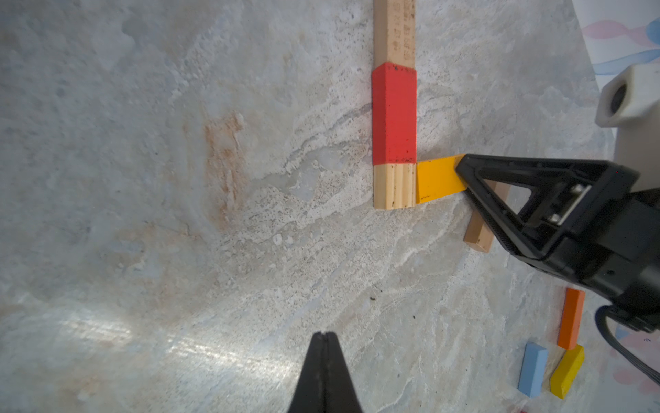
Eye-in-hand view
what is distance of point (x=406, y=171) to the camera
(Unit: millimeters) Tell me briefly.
Point (x=406, y=171) is at a depth of 165 millimeters.
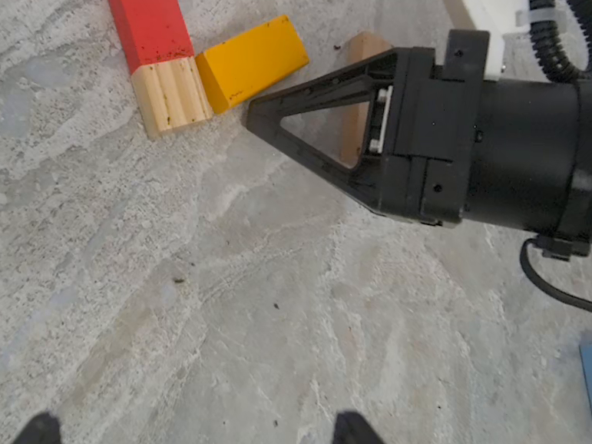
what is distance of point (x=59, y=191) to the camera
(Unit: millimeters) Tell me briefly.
Point (x=59, y=191) is at a depth of 204 millimeters.
